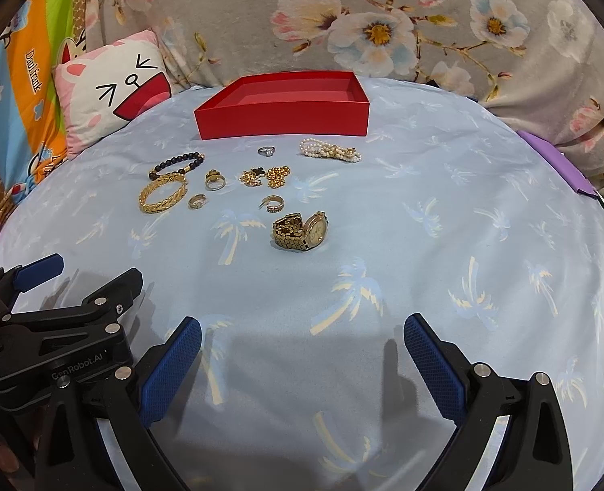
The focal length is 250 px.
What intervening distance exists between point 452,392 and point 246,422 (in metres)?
0.09

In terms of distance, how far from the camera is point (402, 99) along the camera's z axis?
0.41 m

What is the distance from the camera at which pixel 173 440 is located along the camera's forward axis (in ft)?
0.28

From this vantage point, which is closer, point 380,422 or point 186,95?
point 380,422

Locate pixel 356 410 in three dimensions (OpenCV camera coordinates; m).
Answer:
(0.026, 0.080, 0.100)

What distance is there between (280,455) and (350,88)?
0.57m

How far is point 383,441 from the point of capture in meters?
0.09

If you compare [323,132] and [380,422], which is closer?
[380,422]

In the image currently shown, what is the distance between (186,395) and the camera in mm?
104

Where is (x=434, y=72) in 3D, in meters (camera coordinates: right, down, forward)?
(0.335, -0.445, 0.456)

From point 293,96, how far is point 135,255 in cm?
42.6

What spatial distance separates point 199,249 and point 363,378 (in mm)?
141

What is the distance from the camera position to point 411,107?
0.39m

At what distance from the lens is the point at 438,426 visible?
0.09 m

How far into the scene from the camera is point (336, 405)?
10.2 cm

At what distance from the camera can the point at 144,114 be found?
0.49 m

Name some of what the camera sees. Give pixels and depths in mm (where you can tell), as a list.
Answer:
- sheet (423, 241): 173 mm
- watch (300, 231): 169 mm
- rings (215, 181)

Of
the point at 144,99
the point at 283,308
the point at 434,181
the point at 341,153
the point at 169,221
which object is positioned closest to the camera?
the point at 283,308
